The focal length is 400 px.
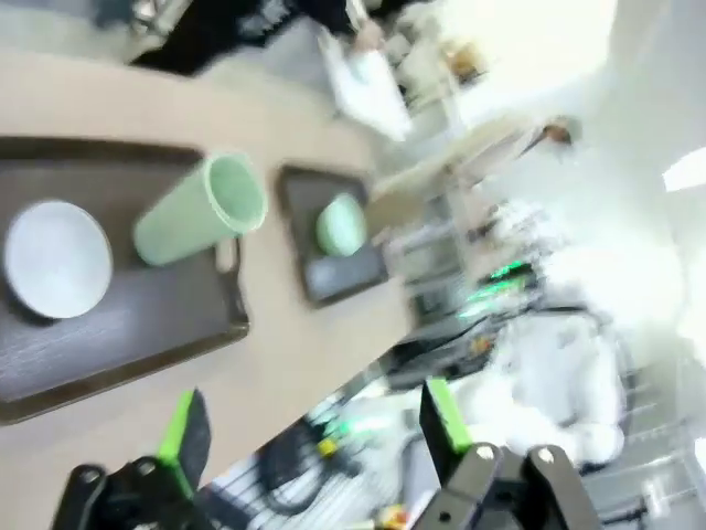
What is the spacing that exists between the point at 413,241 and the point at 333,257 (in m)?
1.784

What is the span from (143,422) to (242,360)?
0.624ft

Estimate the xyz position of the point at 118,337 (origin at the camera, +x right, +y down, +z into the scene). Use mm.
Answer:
(-259, 73, 406)

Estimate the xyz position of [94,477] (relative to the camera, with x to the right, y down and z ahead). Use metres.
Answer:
(-0.064, 0.053, 0.080)

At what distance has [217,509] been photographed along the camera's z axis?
0.580 m

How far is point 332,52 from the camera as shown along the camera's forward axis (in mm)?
1202

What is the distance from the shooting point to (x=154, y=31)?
1484 millimetres

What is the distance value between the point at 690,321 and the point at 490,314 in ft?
6.631

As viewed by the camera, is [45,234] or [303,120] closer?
[45,234]

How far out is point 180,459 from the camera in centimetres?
9.8

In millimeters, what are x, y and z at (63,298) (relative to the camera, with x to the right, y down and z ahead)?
(-279, 25, 330)

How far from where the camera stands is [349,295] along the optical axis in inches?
33.28

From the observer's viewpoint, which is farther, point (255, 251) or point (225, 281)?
point (255, 251)

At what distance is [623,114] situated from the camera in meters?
2.817

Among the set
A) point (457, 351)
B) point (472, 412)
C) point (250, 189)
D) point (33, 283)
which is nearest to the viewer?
point (33, 283)

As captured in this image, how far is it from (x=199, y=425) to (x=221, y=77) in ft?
6.394

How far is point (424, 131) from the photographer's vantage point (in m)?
3.862

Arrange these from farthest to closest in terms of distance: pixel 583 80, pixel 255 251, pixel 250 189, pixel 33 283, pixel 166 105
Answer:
1. pixel 583 80
2. pixel 255 251
3. pixel 166 105
4. pixel 250 189
5. pixel 33 283

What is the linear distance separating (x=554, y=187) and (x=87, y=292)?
4715 millimetres

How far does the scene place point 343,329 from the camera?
2.743 feet

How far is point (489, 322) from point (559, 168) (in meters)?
2.607

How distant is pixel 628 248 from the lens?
385.5cm

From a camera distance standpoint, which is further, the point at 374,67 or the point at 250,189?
the point at 374,67
